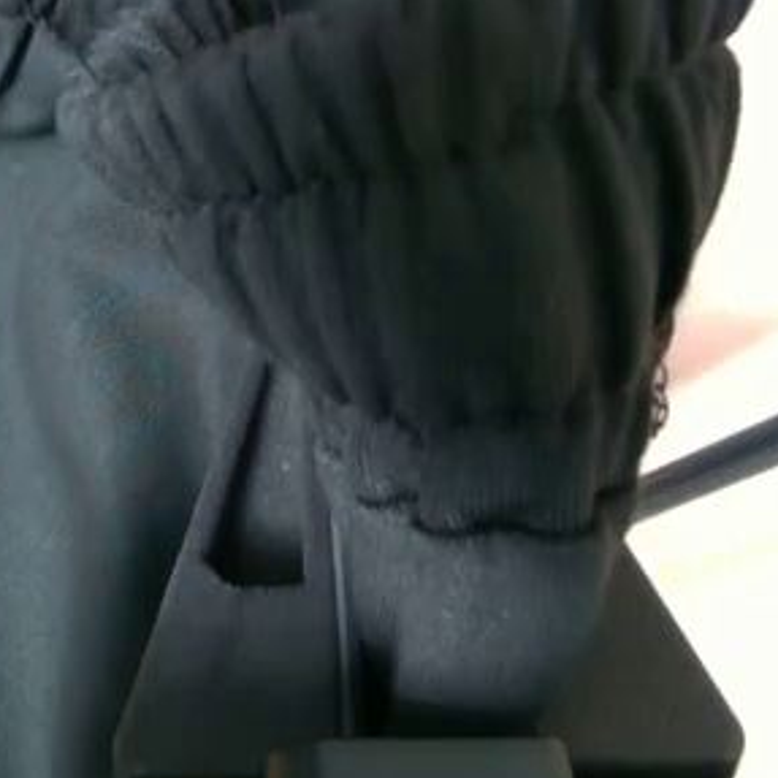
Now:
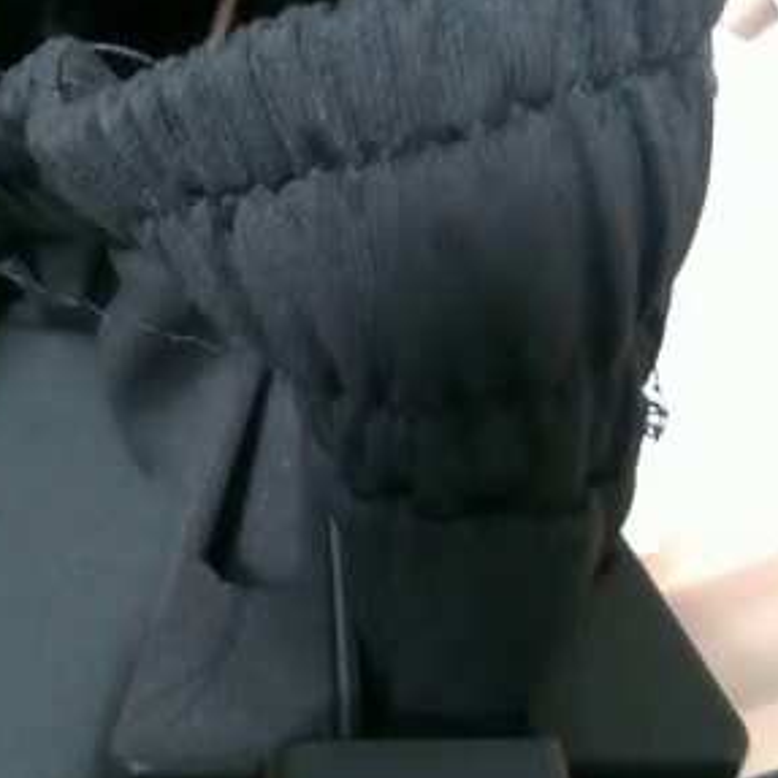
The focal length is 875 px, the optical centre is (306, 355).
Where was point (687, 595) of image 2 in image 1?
hidden
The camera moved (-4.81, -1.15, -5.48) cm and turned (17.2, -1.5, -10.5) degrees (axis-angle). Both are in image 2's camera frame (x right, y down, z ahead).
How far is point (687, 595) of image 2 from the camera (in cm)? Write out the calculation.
Match in image 1: hidden, so can't triangulate
Depth by eye ≈ 66.7 cm
